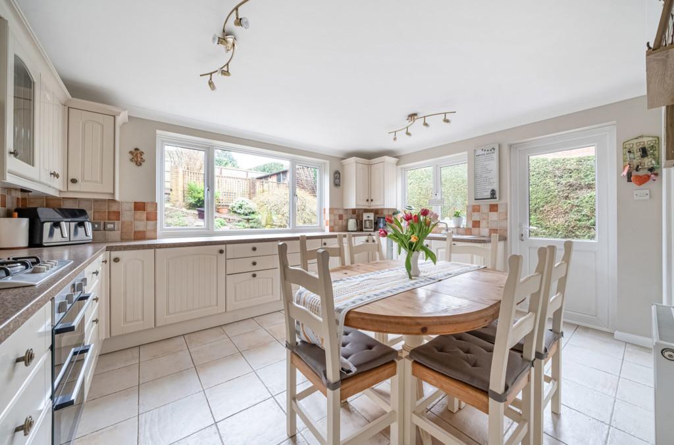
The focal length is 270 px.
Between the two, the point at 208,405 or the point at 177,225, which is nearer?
the point at 208,405

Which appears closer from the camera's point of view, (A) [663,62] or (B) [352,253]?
(A) [663,62]

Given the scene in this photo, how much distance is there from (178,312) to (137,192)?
1306mm

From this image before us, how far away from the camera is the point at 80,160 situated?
2217 mm

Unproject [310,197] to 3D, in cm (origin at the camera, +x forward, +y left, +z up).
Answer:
(424, 43, 40)

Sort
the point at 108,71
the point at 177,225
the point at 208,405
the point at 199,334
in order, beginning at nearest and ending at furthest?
1. the point at 208,405
2. the point at 108,71
3. the point at 199,334
4. the point at 177,225

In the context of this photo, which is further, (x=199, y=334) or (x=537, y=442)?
(x=199, y=334)

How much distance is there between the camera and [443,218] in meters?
3.85

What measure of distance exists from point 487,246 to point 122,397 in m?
3.41

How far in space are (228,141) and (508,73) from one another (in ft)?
9.65

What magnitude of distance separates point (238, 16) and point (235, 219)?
240 cm

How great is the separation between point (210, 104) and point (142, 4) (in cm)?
120

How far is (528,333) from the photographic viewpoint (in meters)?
1.10

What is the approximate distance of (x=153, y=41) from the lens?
1.67 metres

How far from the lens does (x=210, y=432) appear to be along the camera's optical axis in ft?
4.61

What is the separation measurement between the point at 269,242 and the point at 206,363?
1.31m

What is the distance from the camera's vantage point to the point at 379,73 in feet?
6.76

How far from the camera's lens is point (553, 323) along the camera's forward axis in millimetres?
1406

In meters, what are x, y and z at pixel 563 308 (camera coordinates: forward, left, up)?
(1.36, -1.16, -0.44)

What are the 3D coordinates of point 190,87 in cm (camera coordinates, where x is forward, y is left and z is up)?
(225, 124, 115)

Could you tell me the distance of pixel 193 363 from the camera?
2.06 meters

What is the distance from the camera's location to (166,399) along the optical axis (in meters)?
1.65

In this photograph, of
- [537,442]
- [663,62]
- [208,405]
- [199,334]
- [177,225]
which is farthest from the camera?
[177,225]
